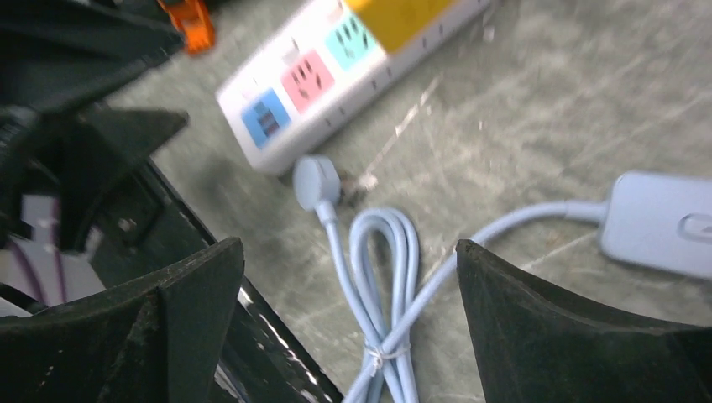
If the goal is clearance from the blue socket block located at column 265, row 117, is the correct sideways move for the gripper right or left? Right
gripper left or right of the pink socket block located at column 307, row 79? Right
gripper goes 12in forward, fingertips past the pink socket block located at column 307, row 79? Yep
